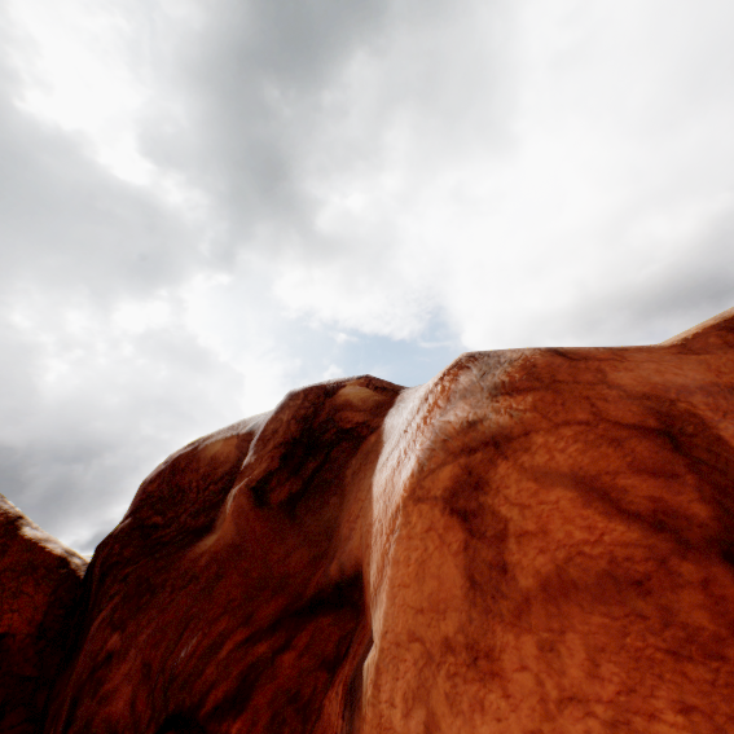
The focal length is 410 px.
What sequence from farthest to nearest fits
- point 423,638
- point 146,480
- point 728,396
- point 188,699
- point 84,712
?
point 146,480
point 84,712
point 188,699
point 728,396
point 423,638

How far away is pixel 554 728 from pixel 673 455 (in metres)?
1.92

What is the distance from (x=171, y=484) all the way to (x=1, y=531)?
12.9 ft

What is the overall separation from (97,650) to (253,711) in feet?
17.6

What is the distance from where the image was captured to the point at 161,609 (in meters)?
7.04

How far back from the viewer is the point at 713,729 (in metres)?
1.95

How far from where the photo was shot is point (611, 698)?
2.22m

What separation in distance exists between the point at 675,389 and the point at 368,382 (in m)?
5.53

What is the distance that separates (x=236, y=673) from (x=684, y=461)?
511 centimetres

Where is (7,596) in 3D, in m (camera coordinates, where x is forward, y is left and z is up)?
(9.59, 8.35, -5.36)

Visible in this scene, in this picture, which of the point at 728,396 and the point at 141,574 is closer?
the point at 728,396

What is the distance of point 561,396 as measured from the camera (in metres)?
3.89

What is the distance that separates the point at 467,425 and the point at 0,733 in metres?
12.2

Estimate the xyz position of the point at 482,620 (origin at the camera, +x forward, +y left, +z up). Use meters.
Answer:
(2.85, -0.80, -1.78)

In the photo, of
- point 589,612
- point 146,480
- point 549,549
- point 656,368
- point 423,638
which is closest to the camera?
point 589,612

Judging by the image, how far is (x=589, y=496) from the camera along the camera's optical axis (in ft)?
9.55

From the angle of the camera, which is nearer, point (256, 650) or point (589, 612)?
point (589, 612)

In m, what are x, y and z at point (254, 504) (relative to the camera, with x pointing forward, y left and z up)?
(7.06, 1.92, -2.38)

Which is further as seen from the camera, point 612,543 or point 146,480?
point 146,480

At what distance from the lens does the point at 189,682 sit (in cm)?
498

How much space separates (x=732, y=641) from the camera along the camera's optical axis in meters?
2.05

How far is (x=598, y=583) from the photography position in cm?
254

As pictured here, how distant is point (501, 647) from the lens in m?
2.68
